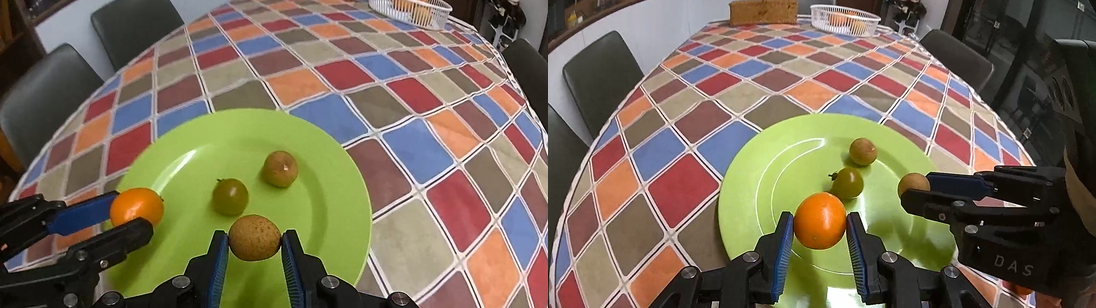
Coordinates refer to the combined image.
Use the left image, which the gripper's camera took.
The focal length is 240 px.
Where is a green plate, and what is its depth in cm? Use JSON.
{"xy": [181, 154], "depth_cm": 22.7}
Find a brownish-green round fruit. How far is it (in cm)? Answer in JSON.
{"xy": [281, 169], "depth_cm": 18.4}
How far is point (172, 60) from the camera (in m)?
0.397
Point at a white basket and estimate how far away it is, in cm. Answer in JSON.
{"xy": [408, 2], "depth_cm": 38.7}
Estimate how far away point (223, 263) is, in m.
0.104
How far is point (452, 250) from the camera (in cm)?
14.2
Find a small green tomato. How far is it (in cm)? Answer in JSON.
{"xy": [230, 196], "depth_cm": 17.6}
